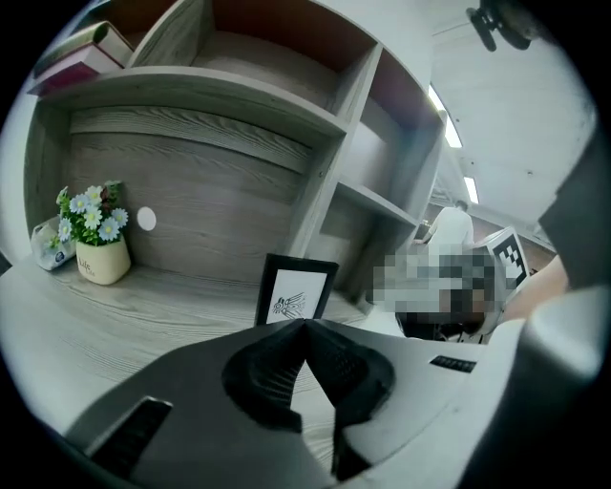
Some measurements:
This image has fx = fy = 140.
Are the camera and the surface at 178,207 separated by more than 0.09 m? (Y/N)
Y
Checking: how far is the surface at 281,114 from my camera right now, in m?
0.15 m
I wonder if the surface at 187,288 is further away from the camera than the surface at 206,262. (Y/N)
N
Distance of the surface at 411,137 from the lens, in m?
0.30 m
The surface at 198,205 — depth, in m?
0.24 m
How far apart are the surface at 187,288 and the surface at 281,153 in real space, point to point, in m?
0.34 m
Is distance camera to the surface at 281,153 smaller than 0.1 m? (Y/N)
N
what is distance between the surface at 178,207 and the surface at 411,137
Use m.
0.62 m
